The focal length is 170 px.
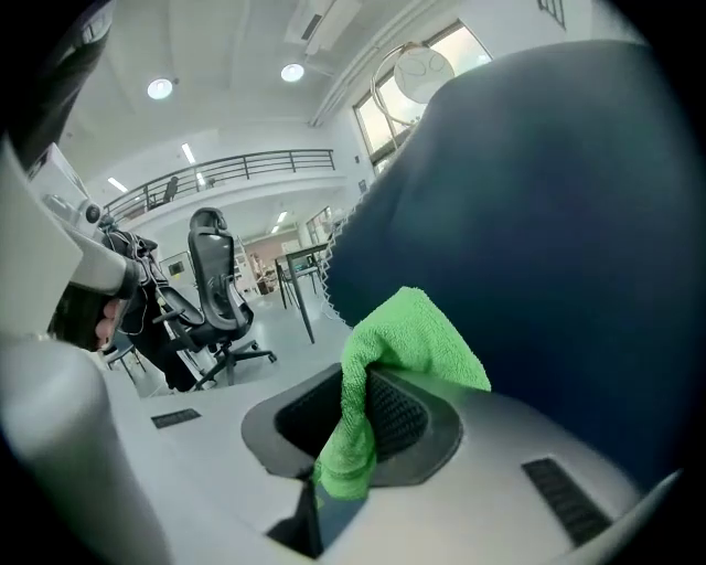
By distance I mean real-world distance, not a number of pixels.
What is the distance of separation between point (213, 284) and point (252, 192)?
3.663m

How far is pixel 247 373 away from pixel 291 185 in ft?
14.230

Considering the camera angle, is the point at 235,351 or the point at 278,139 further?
the point at 278,139

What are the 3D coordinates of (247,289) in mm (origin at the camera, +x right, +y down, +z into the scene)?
(-3083, 212, 4394)

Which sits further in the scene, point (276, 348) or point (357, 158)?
point (357, 158)

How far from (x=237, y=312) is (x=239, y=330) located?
0.377 ft

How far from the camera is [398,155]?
0.132 metres

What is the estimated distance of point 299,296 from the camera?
1248 millimetres

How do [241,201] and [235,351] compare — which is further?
[241,201]

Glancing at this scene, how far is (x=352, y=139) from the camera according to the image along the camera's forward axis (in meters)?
3.696

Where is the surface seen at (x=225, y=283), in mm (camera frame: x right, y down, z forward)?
(-840, 4, 941)

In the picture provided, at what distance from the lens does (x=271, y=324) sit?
189.0cm

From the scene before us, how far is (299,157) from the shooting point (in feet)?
13.263

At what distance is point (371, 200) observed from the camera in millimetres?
145

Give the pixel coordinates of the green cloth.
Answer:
(395, 338)

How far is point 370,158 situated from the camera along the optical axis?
3836 millimetres

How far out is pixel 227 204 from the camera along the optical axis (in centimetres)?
314.0

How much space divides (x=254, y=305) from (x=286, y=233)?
4447mm
